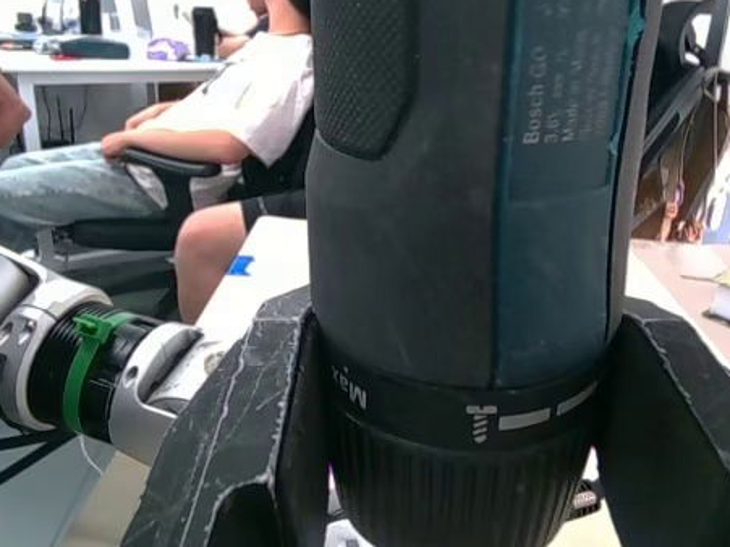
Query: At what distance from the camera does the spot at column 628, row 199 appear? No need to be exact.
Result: Around 0.07 m.
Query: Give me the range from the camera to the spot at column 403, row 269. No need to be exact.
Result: Around 0.07 m.
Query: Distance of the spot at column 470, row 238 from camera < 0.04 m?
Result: No.
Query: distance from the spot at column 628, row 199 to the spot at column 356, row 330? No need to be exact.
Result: Around 0.03 m.
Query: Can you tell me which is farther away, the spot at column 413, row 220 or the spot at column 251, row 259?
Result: The spot at column 251, row 259.
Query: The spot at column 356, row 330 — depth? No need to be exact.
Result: Around 0.07 m.
